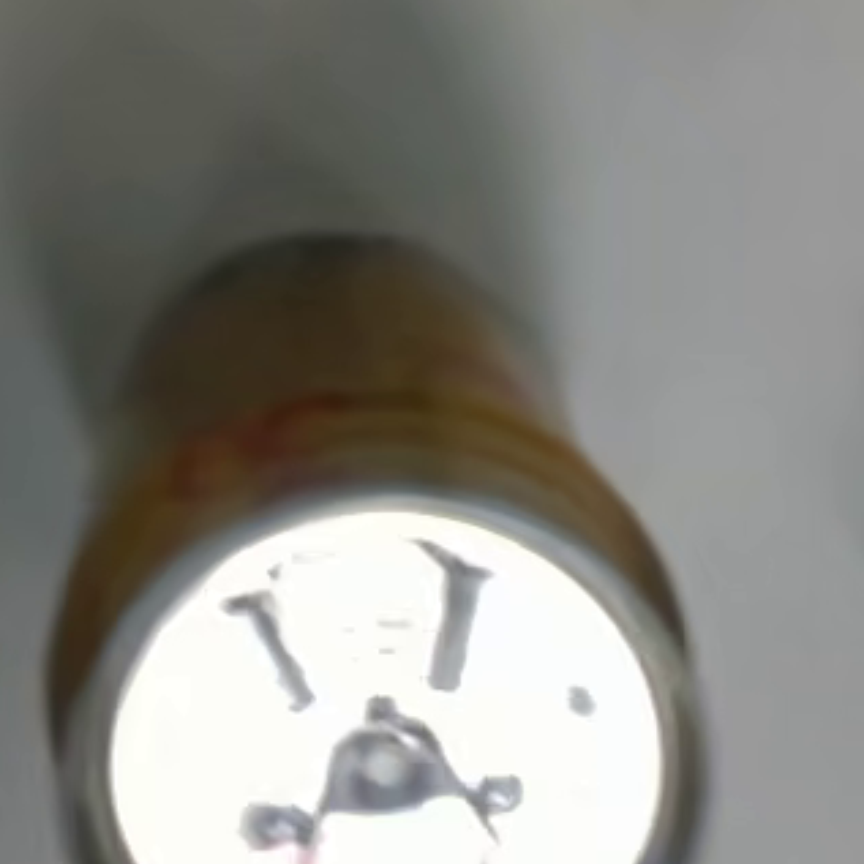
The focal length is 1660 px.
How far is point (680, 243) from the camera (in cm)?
22.9
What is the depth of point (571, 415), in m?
0.235
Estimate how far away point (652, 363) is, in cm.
23.4
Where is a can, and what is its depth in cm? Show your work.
Position in the image: (369, 688)
Opposite edges: (51, 698), (676, 603)
Size in pixels = √((676 - 51)² + (698 - 603)²) = 632 px
Actual size ≈ 5.7 cm
Distance = focal length × actual size / size in pixels = 1660 × 5.7 / 632 = 15.0 cm
